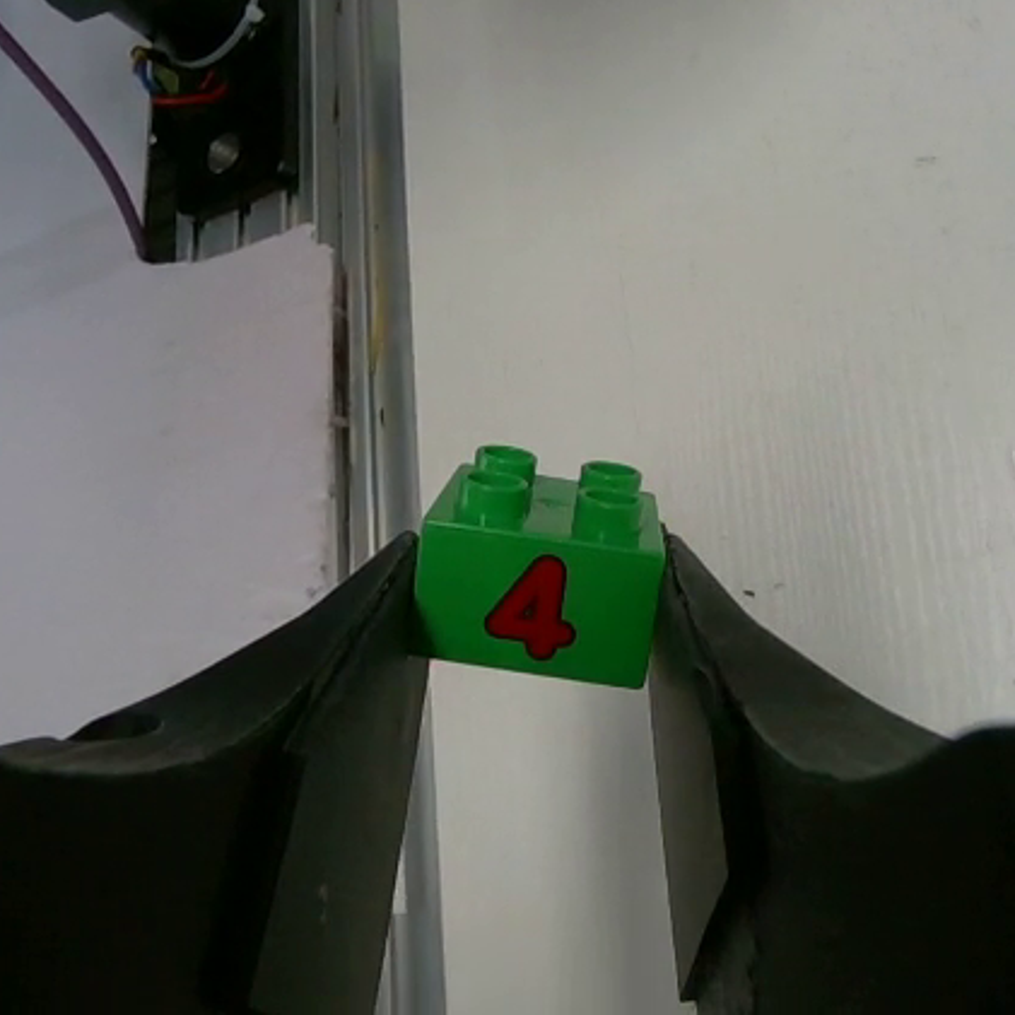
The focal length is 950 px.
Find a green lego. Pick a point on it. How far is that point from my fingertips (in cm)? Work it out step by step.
Where the fingertips would meet: pixel (541, 556), depth ≈ 14.9 cm
Green lego: pixel (541, 570), depth ≈ 12.2 cm
Ahead = object depth − fingertip depth = 12.2 − 14.9 = -2.7 cm
Right of the fingertips ≈ 0.1 cm
Down from the fingertips ≈ -0.1 cm
Total distance = √(ahead² + right² + down²) = √((-2.7)² + 0.1² + (-0.1)²) = 2.7 cm
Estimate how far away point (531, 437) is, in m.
0.351
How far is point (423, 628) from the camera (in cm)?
12.6
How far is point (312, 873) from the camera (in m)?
0.079
